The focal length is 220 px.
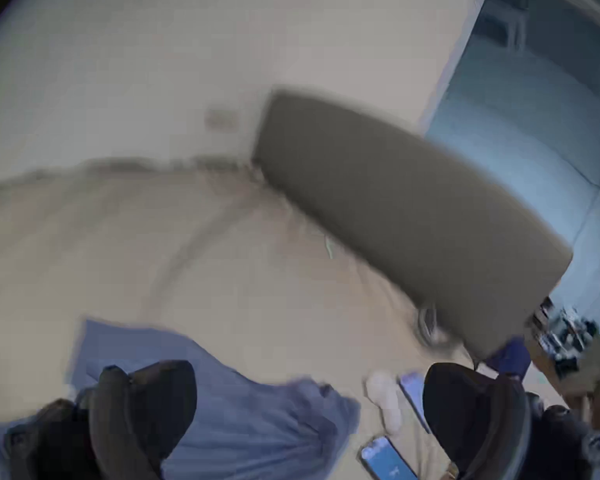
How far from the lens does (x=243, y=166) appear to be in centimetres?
125.7

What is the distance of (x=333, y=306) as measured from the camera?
0.581 metres

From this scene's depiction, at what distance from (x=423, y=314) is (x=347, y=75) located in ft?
3.540

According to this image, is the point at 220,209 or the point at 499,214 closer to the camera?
the point at 499,214

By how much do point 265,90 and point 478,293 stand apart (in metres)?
1.364

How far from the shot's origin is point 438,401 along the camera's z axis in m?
0.063

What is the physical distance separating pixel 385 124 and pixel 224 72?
2.671 feet

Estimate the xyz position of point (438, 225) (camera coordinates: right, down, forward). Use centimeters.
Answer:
(44.4, -5.6, 62.8)

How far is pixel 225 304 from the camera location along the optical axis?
1.488ft

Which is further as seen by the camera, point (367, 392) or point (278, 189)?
point (278, 189)

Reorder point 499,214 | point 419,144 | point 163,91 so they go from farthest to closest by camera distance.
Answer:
point 163,91
point 419,144
point 499,214

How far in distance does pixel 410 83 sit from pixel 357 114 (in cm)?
26.5

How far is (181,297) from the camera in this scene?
42.1cm

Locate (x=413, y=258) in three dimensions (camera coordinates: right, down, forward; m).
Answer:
(0.392, 0.058, 0.699)

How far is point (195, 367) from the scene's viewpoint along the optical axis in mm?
312

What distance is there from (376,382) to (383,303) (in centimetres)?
31.6

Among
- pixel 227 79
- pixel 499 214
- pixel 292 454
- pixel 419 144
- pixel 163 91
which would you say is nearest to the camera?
pixel 292 454

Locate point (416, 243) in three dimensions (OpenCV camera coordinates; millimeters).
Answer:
(395, 5, 688)

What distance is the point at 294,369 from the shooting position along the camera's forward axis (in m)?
0.385

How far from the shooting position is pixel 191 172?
966mm

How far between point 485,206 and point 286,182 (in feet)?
2.941

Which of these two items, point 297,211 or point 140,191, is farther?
point 297,211

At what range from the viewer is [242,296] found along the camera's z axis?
19.40 inches
